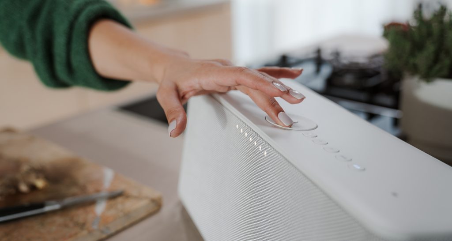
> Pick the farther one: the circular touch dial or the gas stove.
the gas stove
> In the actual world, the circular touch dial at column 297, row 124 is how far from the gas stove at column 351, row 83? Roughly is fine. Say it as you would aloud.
forty-six centimetres
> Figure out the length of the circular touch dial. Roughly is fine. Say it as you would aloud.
five centimetres
